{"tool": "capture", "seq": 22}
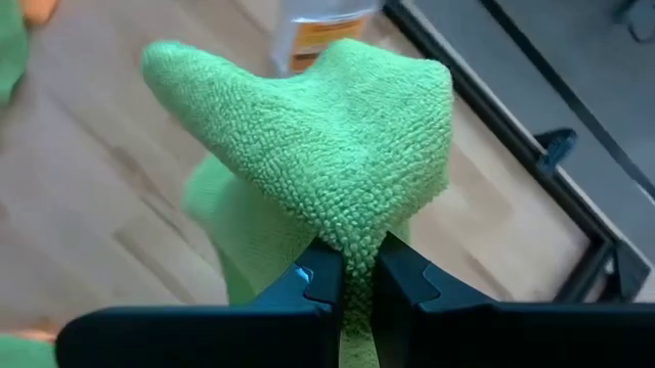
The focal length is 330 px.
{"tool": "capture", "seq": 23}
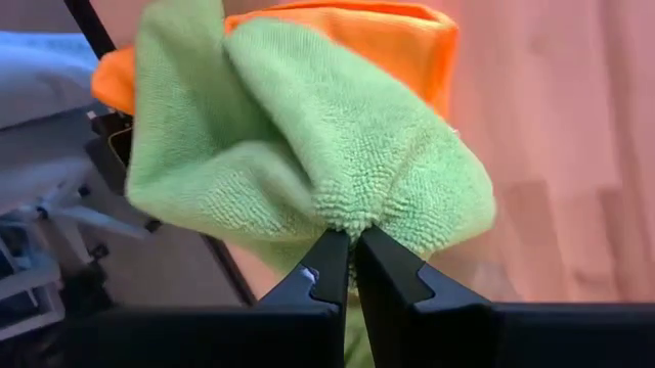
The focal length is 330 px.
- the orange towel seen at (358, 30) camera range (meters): 0.2
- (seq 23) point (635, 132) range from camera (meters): 0.2
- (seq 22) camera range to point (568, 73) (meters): 1.6
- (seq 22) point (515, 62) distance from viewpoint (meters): 1.5
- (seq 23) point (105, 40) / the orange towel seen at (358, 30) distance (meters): 0.2
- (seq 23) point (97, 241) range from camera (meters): 1.6
